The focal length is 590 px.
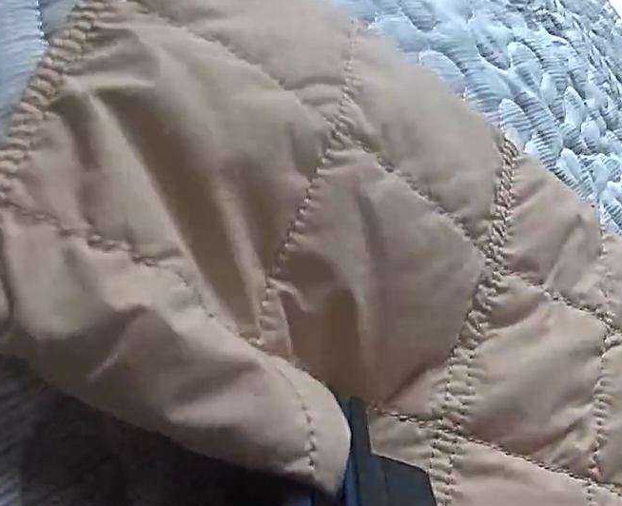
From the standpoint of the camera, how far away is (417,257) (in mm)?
120

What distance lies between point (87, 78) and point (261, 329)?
0.053 metres

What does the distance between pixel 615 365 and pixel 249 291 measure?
0.383 feet

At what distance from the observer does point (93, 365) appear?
74mm

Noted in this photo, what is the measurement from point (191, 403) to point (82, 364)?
0.64 inches

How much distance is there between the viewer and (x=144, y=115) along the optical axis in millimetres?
92

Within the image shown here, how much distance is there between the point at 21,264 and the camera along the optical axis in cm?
7.4

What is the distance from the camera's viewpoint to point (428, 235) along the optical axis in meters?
0.123

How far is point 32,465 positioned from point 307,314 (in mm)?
54

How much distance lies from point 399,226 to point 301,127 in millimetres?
29

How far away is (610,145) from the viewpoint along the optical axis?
0.243 meters

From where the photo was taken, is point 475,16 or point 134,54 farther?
point 475,16

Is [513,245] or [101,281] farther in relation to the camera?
[513,245]

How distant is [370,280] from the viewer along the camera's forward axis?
0.111 m

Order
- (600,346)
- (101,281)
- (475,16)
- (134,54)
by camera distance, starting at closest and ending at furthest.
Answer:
(101,281)
(134,54)
(600,346)
(475,16)

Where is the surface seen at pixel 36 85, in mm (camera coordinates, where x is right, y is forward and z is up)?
(-47, 89, 29)

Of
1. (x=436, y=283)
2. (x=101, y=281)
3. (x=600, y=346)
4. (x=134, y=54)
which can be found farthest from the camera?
(x=600, y=346)

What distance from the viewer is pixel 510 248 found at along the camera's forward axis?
0.141 m

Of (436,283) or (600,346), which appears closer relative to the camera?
(436,283)

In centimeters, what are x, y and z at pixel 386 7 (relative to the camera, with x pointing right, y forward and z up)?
(2.4, 17.5, 7.9)

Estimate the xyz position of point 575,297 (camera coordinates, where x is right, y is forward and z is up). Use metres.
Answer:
(0.074, 0.151, -0.012)

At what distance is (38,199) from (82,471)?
4.3cm

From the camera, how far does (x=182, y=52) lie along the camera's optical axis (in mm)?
101
